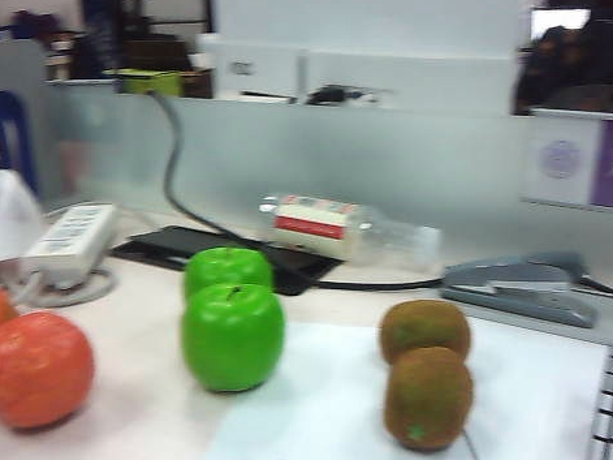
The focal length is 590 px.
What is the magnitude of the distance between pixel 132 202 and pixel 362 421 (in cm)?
59.0

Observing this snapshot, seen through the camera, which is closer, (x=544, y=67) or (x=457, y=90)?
(x=457, y=90)

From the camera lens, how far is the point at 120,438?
1.301 ft

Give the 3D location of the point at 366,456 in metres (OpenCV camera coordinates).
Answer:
(0.038, 0.142, 0.369)

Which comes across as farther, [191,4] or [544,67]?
[191,4]

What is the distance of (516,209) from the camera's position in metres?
0.593

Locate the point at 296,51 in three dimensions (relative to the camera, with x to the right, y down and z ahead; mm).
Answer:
(-15, -263, 879)

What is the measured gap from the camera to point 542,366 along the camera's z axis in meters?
0.456

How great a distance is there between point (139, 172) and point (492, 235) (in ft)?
1.649

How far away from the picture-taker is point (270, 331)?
0.420m

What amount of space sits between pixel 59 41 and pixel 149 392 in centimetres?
460.8

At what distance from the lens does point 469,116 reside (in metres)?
0.589

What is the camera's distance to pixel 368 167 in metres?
0.667

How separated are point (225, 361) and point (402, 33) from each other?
517 millimetres

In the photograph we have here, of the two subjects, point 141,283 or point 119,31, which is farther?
point 119,31

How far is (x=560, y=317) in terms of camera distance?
0.511m

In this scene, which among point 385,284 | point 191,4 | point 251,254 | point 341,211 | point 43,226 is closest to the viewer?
point 251,254

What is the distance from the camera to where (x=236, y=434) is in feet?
1.295

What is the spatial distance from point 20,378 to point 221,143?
44.3 cm

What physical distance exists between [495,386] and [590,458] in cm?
9.2

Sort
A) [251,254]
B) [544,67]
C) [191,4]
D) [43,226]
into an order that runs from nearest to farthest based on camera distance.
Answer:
1. [251,254]
2. [43,226]
3. [544,67]
4. [191,4]

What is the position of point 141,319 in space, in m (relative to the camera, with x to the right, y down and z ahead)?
(-0.154, 0.084, 0.553)

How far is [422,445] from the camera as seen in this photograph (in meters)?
0.361
